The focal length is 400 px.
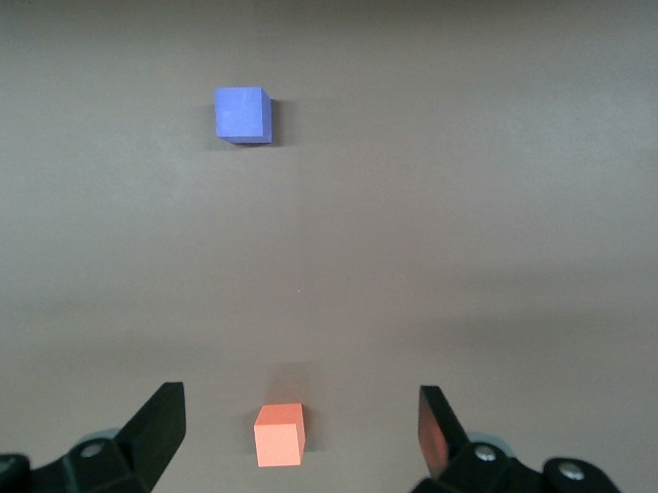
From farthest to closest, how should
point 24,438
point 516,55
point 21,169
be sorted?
point 24,438
point 21,169
point 516,55

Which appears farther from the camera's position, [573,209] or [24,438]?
[24,438]

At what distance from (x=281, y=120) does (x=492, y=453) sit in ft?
1.71

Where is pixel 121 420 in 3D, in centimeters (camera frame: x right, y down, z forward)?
(-33.1, 27.3, 62.3)

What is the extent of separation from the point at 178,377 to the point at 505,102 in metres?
0.62

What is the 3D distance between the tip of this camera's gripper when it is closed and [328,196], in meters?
0.42

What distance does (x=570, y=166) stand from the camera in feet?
1.80

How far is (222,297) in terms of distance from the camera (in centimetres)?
59.1

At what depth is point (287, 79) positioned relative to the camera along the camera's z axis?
0.55 m

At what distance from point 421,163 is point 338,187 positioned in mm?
120

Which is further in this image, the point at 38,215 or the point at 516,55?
the point at 38,215

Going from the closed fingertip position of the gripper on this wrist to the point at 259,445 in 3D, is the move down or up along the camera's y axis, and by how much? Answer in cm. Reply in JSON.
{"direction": "down", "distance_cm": 21.8}

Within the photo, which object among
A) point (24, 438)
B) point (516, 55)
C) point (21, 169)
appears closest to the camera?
point (516, 55)

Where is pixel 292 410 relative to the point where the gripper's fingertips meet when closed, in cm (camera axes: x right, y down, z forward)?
(-4.8, 18.3, 42.9)

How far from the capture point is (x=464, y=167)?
0.56 meters

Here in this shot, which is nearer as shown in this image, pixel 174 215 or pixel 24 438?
pixel 174 215

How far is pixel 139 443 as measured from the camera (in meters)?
0.12

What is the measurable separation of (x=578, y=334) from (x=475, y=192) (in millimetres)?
259

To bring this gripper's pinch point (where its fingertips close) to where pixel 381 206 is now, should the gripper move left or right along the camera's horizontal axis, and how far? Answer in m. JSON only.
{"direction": "right", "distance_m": 0.082}

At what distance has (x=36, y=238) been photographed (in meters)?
0.59

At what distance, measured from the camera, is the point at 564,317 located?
575 millimetres

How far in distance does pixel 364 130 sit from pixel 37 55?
1.557ft

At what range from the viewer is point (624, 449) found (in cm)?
59.5

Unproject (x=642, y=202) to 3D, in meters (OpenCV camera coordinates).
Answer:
(0.434, -0.063, 0.551)

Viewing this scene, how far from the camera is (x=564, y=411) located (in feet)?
1.94

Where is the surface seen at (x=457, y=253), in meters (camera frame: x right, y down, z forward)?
(0.180, 0.007, 0.570)

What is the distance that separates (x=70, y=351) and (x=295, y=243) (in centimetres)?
39.2
